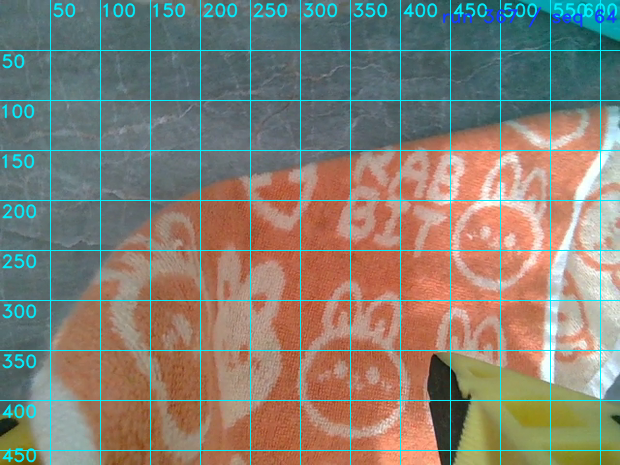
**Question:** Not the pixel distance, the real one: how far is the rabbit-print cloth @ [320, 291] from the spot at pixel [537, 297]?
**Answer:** 11.6 centimeters

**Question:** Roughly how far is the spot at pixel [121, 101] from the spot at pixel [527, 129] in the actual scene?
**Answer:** 18.4 centimeters

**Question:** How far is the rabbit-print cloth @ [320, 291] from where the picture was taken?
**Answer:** 16.8 centimeters

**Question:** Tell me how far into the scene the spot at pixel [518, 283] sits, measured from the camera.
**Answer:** 19.2 centimeters

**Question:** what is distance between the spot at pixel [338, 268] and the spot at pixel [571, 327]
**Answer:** 14.0 centimeters

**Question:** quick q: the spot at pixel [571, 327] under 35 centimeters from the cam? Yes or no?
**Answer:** yes

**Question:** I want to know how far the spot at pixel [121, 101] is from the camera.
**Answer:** 15.2 centimeters

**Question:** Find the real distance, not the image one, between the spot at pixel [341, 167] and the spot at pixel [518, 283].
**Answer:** 11.1 centimeters

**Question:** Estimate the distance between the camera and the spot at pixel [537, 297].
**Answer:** 19.4 centimeters

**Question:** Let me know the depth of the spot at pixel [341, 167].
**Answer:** 16.5 centimeters

